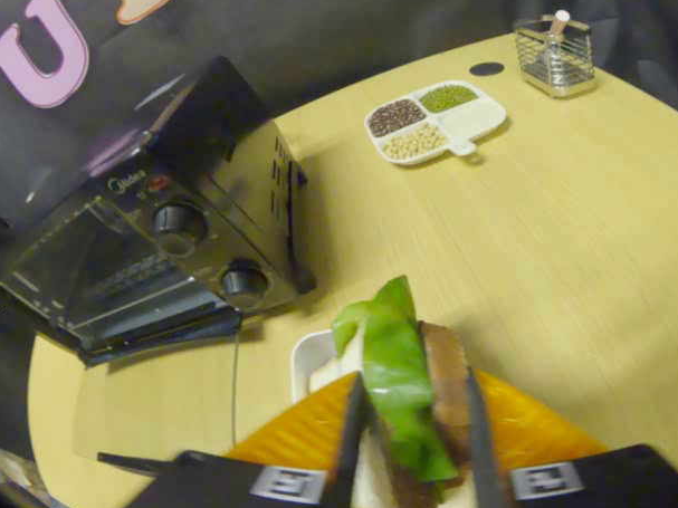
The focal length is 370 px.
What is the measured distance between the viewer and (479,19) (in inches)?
20.16

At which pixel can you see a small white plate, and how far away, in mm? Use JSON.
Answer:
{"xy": [308, 362], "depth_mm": 251}

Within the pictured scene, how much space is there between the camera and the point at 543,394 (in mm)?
197

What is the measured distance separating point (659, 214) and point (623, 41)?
2.224 feet

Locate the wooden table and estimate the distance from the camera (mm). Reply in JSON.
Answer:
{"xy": [610, 261], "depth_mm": 222}

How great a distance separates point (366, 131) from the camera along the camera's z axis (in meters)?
0.465

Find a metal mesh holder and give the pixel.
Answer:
(555, 55)

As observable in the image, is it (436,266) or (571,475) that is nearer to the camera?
(571,475)

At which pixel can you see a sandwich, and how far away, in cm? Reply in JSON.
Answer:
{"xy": [409, 390], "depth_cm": 11.7}

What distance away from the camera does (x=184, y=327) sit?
33.5cm

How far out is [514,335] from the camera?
230 mm

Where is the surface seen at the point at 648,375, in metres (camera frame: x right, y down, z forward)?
(0.196, 0.100, 0.165)

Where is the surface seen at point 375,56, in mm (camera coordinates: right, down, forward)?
(50, -416, 583)

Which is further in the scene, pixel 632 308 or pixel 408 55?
pixel 408 55

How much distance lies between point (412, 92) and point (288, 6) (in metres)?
0.295

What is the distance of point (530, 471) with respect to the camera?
6.0 cm

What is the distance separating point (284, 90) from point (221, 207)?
510mm

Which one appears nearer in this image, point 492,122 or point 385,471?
point 385,471

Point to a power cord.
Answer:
(235, 384)

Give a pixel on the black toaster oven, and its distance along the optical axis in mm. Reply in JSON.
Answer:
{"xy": [163, 239], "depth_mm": 223}

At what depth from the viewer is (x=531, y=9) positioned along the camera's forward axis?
1.580 feet

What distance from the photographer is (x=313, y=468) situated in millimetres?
79

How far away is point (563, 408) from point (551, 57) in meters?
0.412
